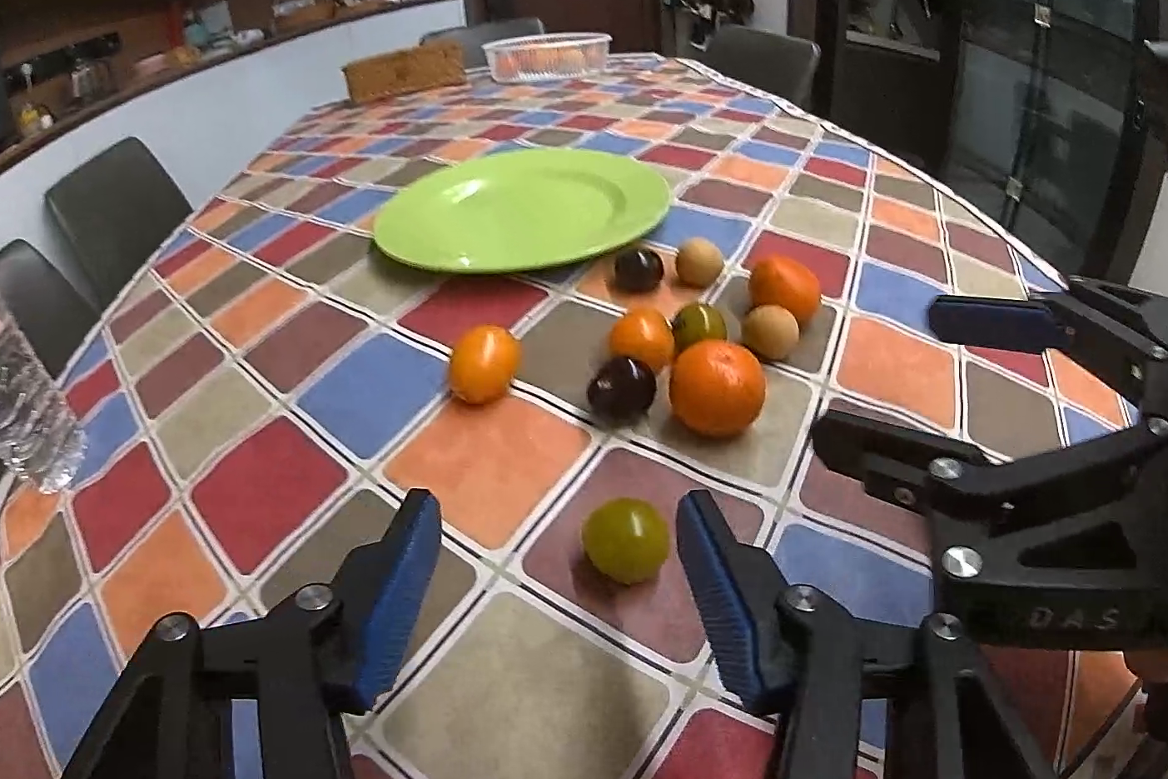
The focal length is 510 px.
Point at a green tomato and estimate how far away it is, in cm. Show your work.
Position in the image: (626, 537)
Edges: (595, 566), (660, 515)
Span in the image = sqrt((660 - 595)^2 + (566 - 515)^2) = 83 px
Real span: about 2.6 cm
Distance = focal length * real span / span in the image = 510 * 2.6 / 83 = 16.0 cm
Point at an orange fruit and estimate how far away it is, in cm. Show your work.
Position in the image: (718, 383)
Edges: (717, 340), (717, 436)
Span in the image = 436 - 340 = 96 px
Real span: about 3.8 cm
Distance = focal length * real span / span in the image = 510 * 3.8 / 96 = 20.2 cm
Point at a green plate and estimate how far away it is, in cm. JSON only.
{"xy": [533, 207], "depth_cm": 38.2}
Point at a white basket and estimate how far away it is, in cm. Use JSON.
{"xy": [552, 56], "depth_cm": 84.4}
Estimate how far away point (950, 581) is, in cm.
6.6
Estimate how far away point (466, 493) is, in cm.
19.6
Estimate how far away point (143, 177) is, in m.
0.828
